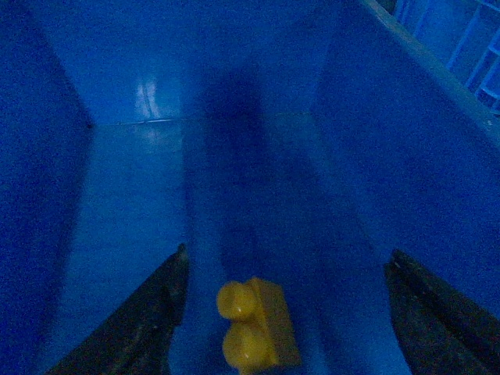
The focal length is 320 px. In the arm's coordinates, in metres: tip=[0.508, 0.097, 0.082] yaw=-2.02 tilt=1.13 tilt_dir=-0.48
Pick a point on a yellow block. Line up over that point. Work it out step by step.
Yellow block: at (259, 340)
Going straight down, the gripper lands at: (263, 339)
Error right in the picture ~ -0.002 m
Error up in the picture ~ 0.000 m
Picture right, in the arm's axes = (cos(yaw), sin(yaw)) = (cos(-2.02), sin(-2.02)) = (-0.434, -0.901)
Picture up, in the arm's axes = (-sin(yaw), cos(yaw)) = (0.901, -0.434)
Move = error right * picture right + error up * picture up = -0.002 * (-0.434, -0.901) + 0.000 * (0.901, -0.434) = (0.001, 0.002) m
New position = tip + move = (0.508, 0.097) + (0.001, 0.002) = (0.509, 0.099) m
Distance to move = sqrt(0.001**2 + 0.002**2) = 0.002 m
Lined up to begin with (within 0.02 m)? 0.002 < 0.02, so yes
